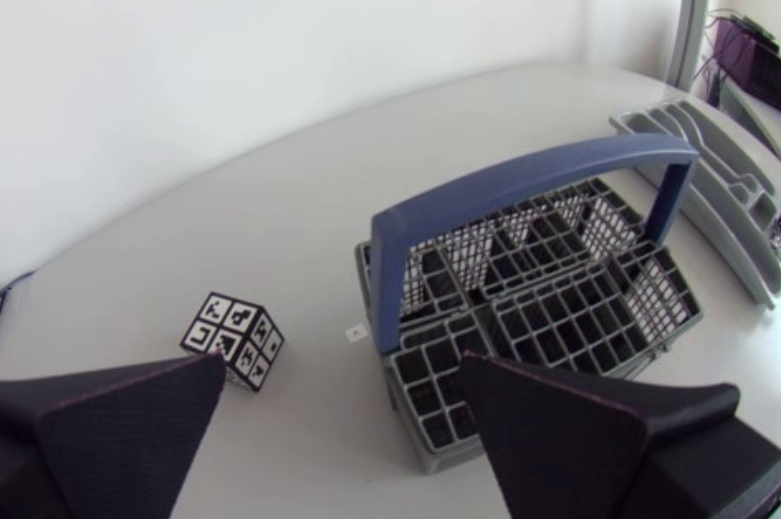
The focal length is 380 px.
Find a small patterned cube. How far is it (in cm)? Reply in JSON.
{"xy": [234, 329], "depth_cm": 30.1}
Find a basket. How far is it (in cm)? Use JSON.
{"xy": [543, 286], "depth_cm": 20.4}
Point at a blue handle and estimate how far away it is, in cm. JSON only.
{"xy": [531, 174], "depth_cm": 13.1}
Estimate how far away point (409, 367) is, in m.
0.200
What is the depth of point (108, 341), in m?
0.396
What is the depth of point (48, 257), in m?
0.534
